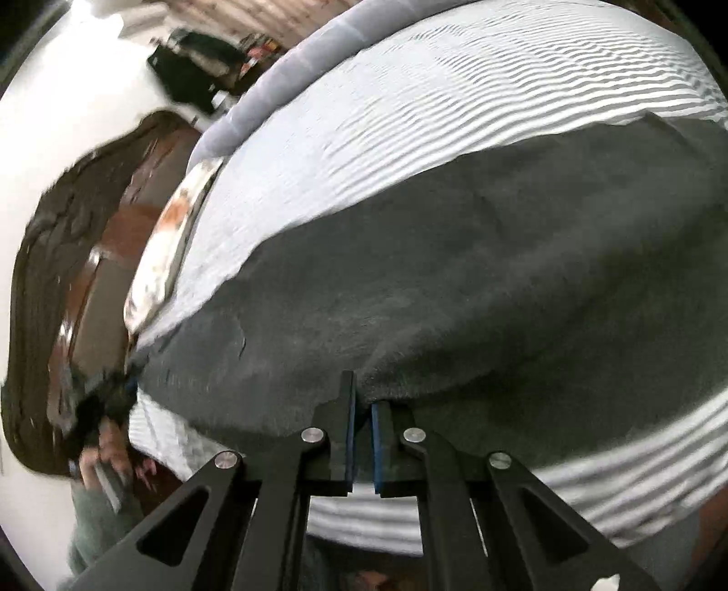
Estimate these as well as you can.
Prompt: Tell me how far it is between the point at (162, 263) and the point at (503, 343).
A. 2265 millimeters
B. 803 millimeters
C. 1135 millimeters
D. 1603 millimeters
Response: B

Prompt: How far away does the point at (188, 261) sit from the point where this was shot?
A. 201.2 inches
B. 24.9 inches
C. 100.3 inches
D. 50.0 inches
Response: B

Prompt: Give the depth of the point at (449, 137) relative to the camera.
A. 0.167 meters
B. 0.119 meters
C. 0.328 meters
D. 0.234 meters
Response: D

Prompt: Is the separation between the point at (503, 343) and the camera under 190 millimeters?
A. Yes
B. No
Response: A

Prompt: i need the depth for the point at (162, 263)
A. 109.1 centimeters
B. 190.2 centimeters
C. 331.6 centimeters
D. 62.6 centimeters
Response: D

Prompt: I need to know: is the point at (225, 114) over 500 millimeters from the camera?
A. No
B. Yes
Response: B

